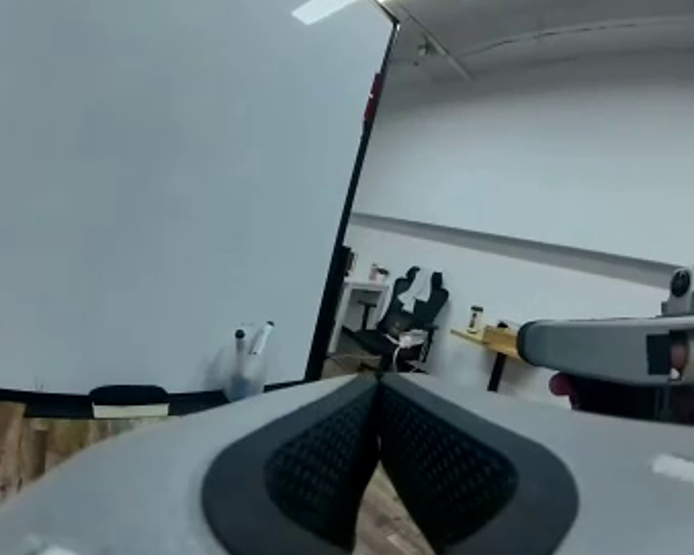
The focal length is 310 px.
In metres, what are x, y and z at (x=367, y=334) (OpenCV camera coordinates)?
(0.184, 0.531, 2.854)

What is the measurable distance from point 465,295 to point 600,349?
2.772m

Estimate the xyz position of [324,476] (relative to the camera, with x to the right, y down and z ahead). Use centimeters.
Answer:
(-0.7, 5.4, 8.0)

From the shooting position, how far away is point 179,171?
43.3 cm

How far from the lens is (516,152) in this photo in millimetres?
2376

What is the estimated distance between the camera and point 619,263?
1773 millimetres

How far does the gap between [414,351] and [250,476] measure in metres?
2.605

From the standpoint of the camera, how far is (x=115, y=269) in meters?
0.411

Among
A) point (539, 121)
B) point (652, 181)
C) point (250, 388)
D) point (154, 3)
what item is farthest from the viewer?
point (539, 121)

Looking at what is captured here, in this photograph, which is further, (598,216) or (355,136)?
(598,216)

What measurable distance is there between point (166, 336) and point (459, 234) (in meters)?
2.742

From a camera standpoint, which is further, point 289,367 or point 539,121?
point 539,121

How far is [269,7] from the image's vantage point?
0.422 meters

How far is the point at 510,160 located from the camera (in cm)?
242.2

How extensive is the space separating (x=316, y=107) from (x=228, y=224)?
0.936ft

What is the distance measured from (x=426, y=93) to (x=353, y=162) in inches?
131.03

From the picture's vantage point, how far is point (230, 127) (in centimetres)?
46.1

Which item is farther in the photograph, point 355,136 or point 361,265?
point 361,265

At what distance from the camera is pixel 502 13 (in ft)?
6.223

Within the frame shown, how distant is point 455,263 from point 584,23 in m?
2.394

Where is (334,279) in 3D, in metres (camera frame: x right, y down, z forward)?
(-0.028, 0.005, 0.699)

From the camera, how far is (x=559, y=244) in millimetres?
2091

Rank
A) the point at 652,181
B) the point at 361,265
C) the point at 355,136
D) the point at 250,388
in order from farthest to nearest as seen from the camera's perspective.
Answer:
the point at 361,265 > the point at 652,181 > the point at 355,136 > the point at 250,388
